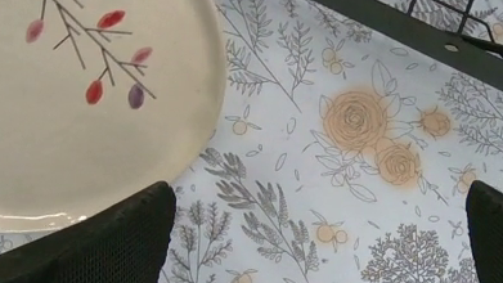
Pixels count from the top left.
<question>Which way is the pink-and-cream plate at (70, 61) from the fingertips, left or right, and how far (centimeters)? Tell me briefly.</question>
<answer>Something like 11.8 centimetres to the left.</answer>
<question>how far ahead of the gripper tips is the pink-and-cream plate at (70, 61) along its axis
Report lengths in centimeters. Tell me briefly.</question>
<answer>9.4 centimetres forward.</answer>
